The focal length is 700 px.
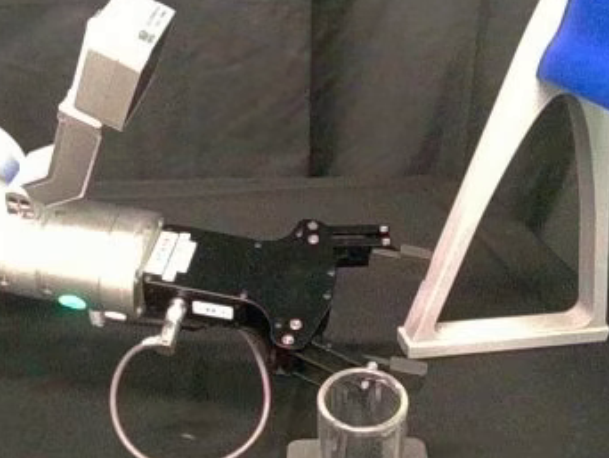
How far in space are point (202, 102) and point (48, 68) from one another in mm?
164

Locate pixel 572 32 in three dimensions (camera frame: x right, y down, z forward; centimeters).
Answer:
(15.8, -11.5, 41.1)

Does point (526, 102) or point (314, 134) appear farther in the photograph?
point (314, 134)

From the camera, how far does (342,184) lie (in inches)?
31.94

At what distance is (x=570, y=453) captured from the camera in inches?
17.02

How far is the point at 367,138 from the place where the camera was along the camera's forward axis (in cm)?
82.4

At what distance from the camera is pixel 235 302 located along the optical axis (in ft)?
1.164

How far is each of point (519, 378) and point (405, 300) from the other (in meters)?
0.119

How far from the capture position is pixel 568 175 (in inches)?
33.80

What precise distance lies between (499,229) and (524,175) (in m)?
0.159

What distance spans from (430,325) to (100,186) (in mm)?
439

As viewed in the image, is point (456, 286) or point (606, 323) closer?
point (606, 323)

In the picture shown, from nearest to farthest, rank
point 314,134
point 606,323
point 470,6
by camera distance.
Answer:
point 606,323 → point 470,6 → point 314,134

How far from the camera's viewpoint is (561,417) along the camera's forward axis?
0.463 metres

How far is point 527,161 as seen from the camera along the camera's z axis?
84.5cm

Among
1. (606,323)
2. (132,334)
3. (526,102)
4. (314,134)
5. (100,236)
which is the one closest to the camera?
(100,236)

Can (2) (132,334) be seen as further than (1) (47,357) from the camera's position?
Yes

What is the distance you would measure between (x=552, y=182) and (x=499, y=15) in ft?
0.724

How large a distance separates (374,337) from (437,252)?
0.282 ft

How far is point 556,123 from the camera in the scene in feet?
2.706

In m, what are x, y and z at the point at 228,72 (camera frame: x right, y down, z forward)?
(-0.082, -0.171, 0.765)

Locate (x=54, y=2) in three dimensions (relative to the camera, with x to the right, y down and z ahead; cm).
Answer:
(-25.4, -23.0, 71.1)

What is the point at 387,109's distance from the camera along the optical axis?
31.84 inches
